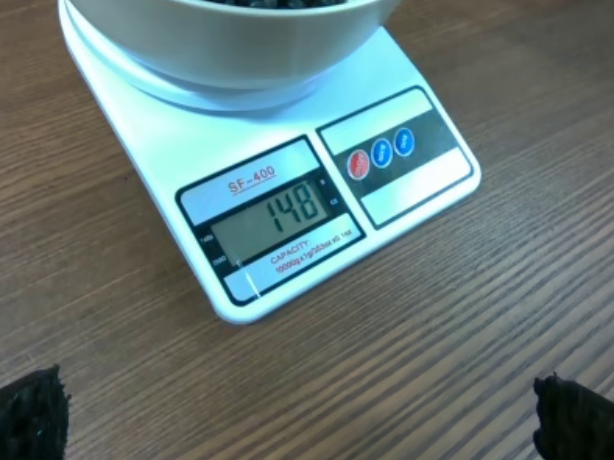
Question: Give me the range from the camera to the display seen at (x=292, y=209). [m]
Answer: 0.224 m, roughly.

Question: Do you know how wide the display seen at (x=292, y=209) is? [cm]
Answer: I'd put it at 2.0 cm.

